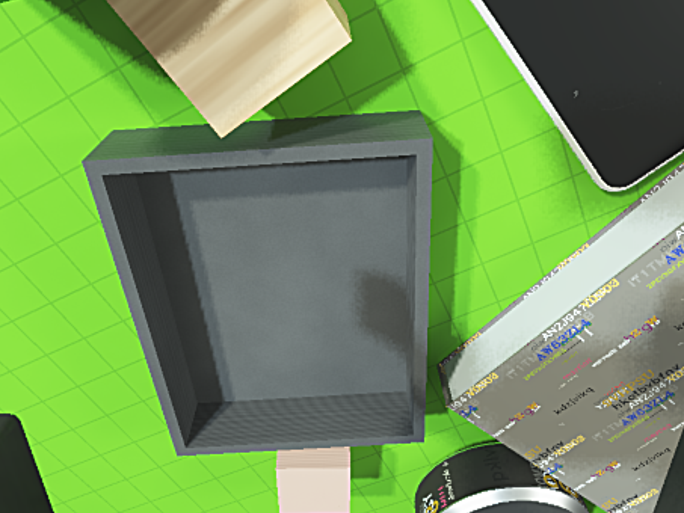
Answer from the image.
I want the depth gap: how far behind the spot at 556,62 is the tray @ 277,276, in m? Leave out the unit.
0.044
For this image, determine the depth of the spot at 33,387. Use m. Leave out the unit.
0.261
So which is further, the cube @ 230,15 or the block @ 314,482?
block
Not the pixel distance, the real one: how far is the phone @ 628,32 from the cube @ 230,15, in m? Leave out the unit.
0.123
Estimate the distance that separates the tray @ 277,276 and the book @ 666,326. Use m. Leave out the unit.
0.151
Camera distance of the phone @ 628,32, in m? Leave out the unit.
0.182
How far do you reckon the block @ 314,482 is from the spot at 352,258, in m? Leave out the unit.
0.103
